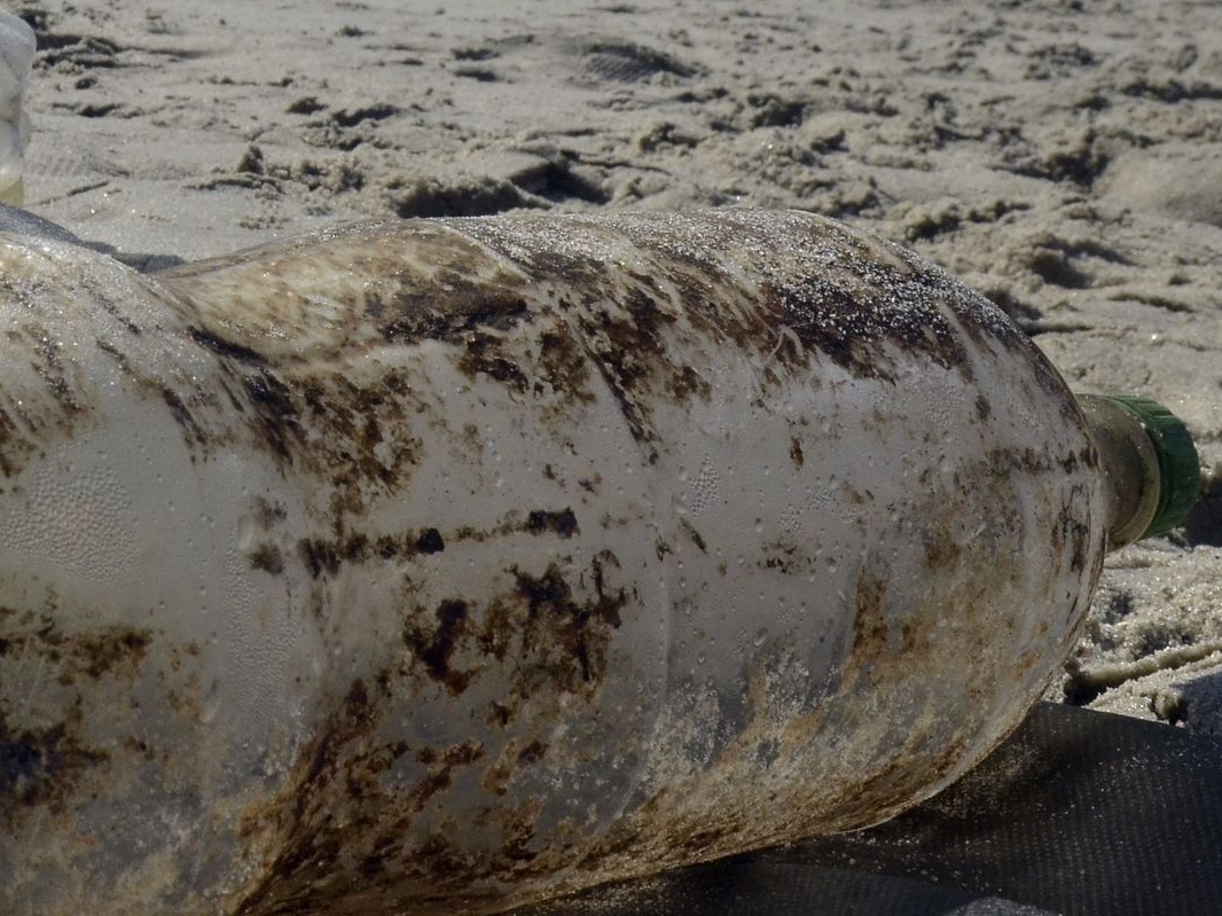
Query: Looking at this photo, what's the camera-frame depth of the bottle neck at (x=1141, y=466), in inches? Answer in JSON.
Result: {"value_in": 22.7}
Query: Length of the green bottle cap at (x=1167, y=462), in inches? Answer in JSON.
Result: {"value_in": 1.1}
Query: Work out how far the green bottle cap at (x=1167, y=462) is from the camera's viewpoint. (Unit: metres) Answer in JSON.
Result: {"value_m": 0.581}
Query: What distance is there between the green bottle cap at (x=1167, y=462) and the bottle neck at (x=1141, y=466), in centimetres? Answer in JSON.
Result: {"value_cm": 0.7}
